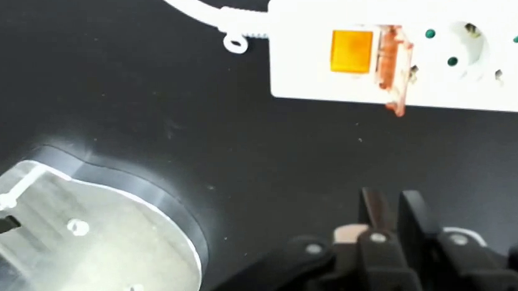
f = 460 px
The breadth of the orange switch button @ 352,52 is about 2.0 cm.
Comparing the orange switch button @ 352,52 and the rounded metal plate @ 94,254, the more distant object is the rounded metal plate.
